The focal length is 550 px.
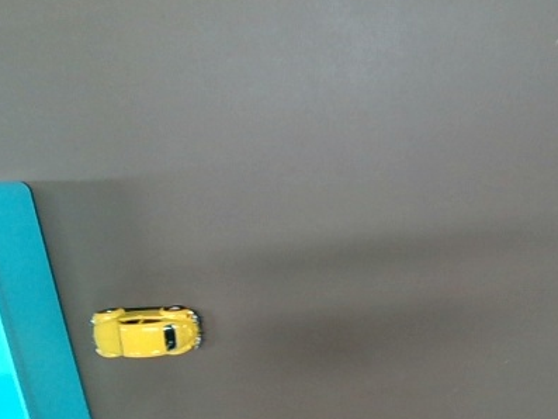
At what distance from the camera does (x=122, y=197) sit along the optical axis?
0.549m

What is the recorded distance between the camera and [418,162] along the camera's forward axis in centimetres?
50.1

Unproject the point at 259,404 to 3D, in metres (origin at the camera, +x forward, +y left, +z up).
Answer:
(0.561, 0.020, -0.203)

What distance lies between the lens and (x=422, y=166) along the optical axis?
50.1 cm

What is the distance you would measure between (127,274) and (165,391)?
130mm

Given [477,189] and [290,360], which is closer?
[477,189]

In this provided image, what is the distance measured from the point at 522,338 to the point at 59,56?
518 millimetres

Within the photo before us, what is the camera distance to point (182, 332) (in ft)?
1.770

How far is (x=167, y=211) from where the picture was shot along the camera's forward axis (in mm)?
545

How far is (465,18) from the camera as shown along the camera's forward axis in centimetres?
47.7

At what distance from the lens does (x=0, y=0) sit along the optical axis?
0.538 meters

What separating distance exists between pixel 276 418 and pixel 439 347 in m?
0.185

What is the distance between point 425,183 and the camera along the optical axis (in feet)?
1.651

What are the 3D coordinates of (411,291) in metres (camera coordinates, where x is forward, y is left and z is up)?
(0.520, -0.129, -0.080)

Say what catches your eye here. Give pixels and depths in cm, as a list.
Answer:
- bin [47, 322]: 53.7 cm

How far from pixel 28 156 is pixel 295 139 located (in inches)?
10.32

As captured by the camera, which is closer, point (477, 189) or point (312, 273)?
point (477, 189)
